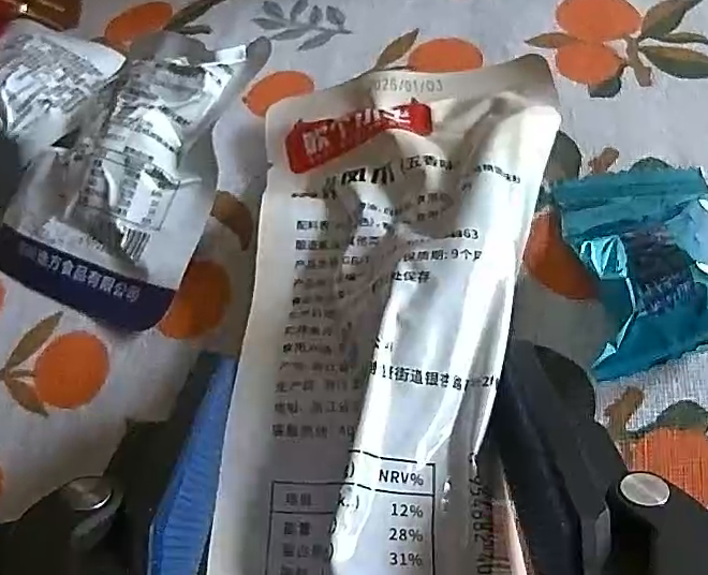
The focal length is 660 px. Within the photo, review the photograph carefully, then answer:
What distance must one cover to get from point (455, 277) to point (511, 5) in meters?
0.116

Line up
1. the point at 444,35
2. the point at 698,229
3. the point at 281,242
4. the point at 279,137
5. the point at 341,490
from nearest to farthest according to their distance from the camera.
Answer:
the point at 341,490, the point at 698,229, the point at 281,242, the point at 279,137, the point at 444,35

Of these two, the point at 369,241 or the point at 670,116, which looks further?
the point at 670,116

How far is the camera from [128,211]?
0.514 feet

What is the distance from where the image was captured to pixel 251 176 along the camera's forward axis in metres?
0.169

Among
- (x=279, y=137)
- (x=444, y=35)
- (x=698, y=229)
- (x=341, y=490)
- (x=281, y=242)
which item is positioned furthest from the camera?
(x=444, y=35)

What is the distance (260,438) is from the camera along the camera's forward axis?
0.111m

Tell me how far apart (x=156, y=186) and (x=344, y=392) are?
3.10 inches

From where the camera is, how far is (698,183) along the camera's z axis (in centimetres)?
13.8

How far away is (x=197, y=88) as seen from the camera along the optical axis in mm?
165

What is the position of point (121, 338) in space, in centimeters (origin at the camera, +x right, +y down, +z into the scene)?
(-5.5, 1.3, 15.0)

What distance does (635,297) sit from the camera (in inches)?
4.32

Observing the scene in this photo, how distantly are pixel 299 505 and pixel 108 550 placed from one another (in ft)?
0.121

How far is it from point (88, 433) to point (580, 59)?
162 millimetres

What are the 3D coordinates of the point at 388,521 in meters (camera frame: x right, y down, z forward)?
(0.005, 0.037, 0.098)

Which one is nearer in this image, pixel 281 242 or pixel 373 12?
pixel 281 242

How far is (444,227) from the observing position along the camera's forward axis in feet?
0.416

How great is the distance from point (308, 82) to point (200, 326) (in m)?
0.081

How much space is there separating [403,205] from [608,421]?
0.201 ft

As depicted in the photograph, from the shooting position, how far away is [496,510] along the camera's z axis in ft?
0.329

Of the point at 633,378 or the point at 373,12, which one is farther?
the point at 373,12

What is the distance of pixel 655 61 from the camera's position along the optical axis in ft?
0.551

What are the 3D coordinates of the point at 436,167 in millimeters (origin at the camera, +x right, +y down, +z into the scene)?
(18, -26, 142)
